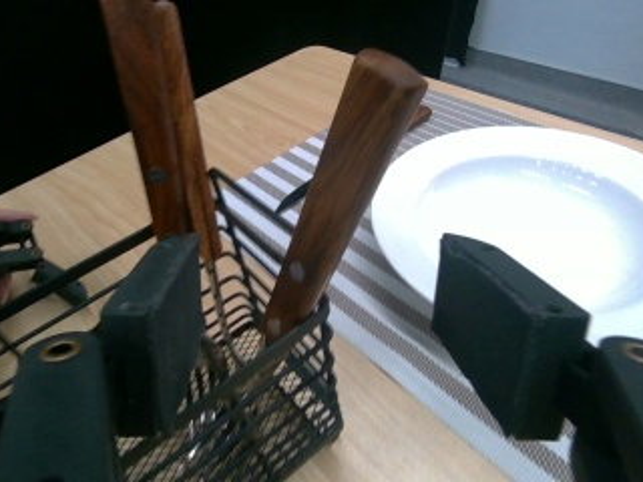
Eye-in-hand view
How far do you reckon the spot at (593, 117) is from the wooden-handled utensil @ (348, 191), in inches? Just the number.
67.8
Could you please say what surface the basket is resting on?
A light wooden table.
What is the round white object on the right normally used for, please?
It is a plate, normally used for serving food.
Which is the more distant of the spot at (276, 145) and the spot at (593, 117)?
spot at (593, 117)
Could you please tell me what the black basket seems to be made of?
It seems to be made of metal wire and mesh.
